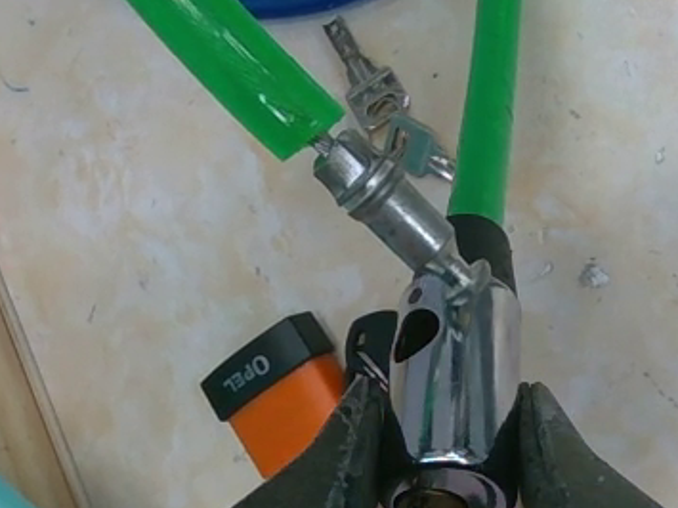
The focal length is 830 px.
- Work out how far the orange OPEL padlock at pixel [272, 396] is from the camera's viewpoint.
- 27.2 cm
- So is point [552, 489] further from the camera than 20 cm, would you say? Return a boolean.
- false
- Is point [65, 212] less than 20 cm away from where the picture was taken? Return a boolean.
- false
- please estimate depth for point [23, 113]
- 36.9 cm
